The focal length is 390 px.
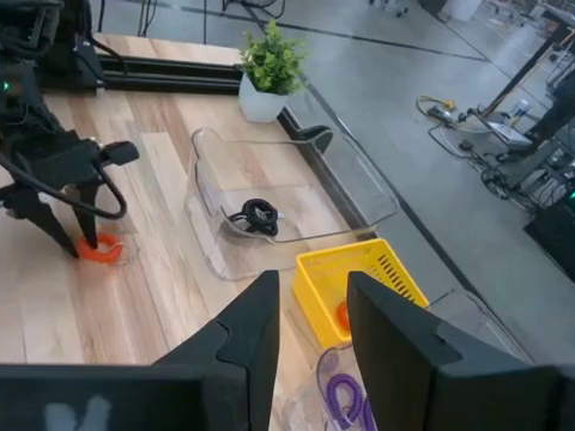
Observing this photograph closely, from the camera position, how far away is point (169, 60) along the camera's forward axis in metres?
0.710

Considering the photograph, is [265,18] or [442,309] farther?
[265,18]

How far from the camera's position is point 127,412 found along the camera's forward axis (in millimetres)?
36

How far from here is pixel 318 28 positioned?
3764 mm

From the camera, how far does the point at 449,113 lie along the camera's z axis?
3.493 m

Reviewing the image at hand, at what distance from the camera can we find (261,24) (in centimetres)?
335.2

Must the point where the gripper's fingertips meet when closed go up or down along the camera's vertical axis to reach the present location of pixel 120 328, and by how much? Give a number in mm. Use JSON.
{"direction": "down", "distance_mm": 95}

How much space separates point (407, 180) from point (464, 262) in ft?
2.111

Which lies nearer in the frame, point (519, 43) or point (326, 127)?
point (326, 127)

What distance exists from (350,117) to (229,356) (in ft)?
9.419

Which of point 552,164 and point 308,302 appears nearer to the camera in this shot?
point 308,302

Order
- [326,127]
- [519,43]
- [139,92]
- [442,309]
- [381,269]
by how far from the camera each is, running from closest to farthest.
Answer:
1. [442,309]
2. [381,269]
3. [139,92]
4. [326,127]
5. [519,43]

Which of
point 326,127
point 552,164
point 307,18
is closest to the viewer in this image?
point 326,127

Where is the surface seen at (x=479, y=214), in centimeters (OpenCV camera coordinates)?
(125.8, -0.4, 257.2)

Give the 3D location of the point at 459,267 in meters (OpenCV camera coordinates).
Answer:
(0.928, 0.282, 2.119)

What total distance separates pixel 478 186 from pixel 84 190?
2.892m

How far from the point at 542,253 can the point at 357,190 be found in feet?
8.110

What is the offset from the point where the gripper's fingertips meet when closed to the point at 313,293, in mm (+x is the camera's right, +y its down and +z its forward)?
(22, 70, 334)

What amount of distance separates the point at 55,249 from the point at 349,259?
0.356m

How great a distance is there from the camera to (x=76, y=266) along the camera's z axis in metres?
0.410

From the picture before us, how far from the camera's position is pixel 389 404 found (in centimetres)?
7.7

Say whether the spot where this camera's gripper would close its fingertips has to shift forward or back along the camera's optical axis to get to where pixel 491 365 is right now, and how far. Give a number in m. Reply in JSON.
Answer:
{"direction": "back", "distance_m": 0.051}

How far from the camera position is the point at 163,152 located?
57.5cm

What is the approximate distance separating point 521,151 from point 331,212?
3.246 meters

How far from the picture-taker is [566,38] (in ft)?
9.354

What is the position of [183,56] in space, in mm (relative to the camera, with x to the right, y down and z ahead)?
(-206, -315, 765)

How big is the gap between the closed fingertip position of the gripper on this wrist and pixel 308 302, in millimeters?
363
